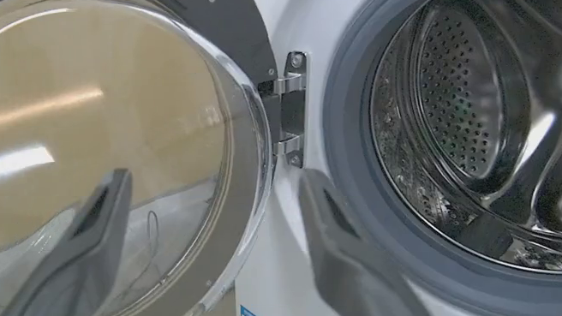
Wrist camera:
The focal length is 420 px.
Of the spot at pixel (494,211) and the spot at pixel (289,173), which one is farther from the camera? the spot at pixel (494,211)
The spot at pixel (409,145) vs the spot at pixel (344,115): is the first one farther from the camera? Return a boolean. true
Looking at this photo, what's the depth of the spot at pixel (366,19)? about 42.3 cm
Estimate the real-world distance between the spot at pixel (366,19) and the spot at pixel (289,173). about 19.8 cm
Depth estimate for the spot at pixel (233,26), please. about 40.9 cm
